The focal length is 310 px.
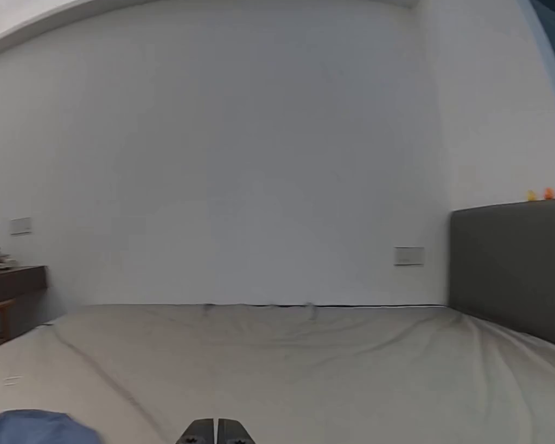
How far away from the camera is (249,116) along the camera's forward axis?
152.8cm

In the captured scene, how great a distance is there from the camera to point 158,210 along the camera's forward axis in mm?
1455

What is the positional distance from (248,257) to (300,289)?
0.983 feet

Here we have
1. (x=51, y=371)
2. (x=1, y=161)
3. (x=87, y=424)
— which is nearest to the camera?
(x=87, y=424)

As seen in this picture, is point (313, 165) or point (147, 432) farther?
point (313, 165)

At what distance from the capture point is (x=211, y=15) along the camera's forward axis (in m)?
1.56

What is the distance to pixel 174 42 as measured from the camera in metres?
1.53

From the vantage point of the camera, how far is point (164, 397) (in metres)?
0.53

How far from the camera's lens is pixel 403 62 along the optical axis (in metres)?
1.61

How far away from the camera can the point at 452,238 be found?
1.51m

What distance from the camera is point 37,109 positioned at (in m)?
1.43

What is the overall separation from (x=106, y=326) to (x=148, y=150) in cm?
90.1

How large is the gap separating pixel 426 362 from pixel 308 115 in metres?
1.24

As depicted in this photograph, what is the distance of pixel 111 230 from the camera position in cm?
142.7

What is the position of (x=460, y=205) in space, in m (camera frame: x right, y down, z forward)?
(0.986, -0.130, 1.513)

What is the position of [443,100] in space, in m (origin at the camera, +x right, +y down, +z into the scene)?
(0.963, -0.729, 1.580)

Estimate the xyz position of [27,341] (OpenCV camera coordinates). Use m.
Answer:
(-0.863, 0.385, 0.767)

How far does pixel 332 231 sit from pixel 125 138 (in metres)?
1.16

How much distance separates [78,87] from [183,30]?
68.0 cm

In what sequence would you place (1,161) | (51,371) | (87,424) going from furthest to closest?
(1,161) > (51,371) > (87,424)

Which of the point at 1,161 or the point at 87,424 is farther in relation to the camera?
the point at 1,161

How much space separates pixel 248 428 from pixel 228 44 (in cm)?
175.0
